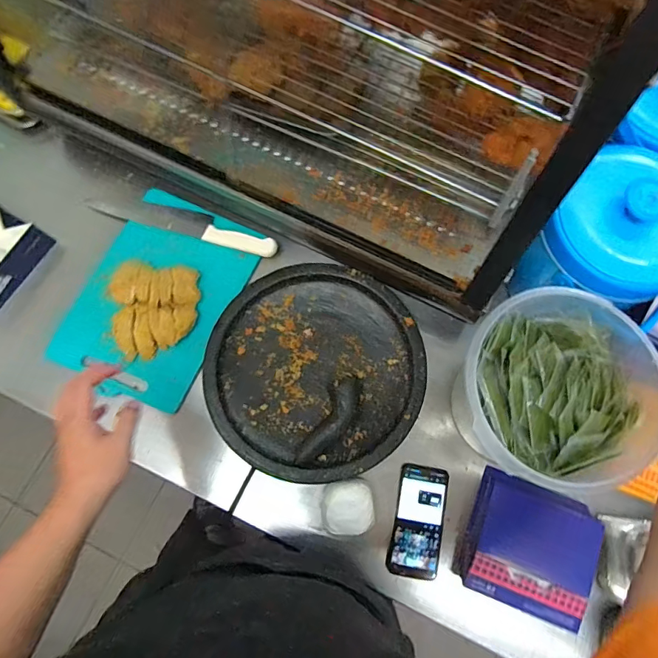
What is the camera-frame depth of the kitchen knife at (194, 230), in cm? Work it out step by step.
Edge pixels: (88, 201), (278, 251)
Real size across the view ≈ 36.0 cm
Size in the image = sqrt((278 - 88)^2 + (251 - 201)^2) = 196 px
Focal length ≈ 450 px
Distance = focal length * real size / size in the image = 450 * 36.0 / 196 = 82.7 cm
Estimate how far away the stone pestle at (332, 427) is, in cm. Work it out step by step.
Edge pixels: (355, 376), (307, 467)
Real size across the view ≈ 15.9 cm
Size in the image = sqrt((355 - 307)^2 + (467 - 376)^2) = 103 px
Distance = focal length * real size / size in the image = 450 * 15.9 / 103 = 69.5 cm
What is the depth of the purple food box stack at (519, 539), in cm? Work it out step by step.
Edge pixels: (466, 523), (595, 575)
Real size across the view ≈ 21.5 cm
Size in the image = sqrt((595 - 466)^2 + (575 - 523)^2) = 139 px
Distance = focal length * real size / size in the image = 450 * 21.5 / 139 = 69.6 cm
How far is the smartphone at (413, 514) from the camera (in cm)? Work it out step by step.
Edge pixels: (428, 466), (408, 577)
Real size across the view ≈ 18.0 cm
Size in the image = sqrt((428 - 408)^2 + (577 - 466)^2) = 113 px
Distance = focal length * real size / size in the image = 450 * 18.0 / 113 = 71.7 cm
